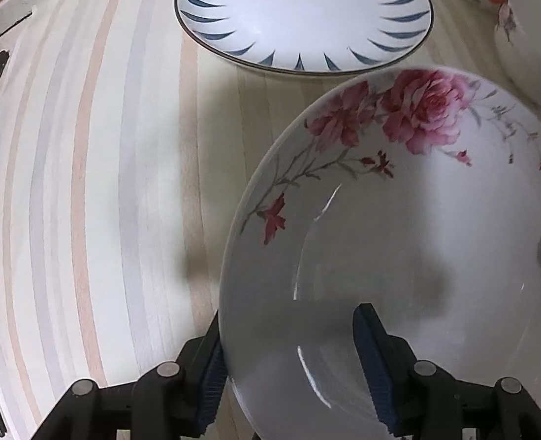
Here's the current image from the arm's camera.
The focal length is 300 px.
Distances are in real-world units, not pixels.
Distance between pixel (x=318, y=86) and pixel (x=522, y=232) please
15.6 centimeters
Compute the norm of the vector from pixel (x=102, y=44) to pixel (x=136, y=70).
5.9 centimeters
Please report the distance between the lens and pixel (x=522, y=232).
13.4 centimeters
